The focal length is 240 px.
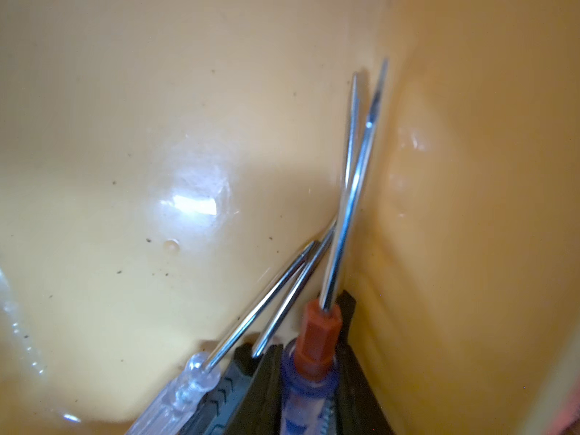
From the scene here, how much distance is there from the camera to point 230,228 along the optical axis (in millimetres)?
96

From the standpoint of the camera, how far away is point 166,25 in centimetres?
7.7

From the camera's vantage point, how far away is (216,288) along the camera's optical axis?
0.104 metres

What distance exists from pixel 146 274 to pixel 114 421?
76 millimetres

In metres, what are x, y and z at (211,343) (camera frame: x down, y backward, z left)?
(0.053, -0.112, 0.035)

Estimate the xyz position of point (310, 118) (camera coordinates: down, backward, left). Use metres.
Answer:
(-0.031, -0.083, -0.007)

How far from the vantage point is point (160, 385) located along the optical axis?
11.7 centimetres

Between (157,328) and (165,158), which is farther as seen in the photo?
(157,328)

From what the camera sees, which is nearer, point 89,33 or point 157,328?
point 89,33

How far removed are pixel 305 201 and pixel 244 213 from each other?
0.94 inches

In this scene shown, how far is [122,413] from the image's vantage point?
120 millimetres

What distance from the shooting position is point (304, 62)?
0.255 feet

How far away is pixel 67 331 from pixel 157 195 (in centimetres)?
7.0

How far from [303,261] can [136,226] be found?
0.065m

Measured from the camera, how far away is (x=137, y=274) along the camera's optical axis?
0.101 m

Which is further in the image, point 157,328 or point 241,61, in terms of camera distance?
point 157,328

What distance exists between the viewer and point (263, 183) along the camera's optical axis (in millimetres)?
90
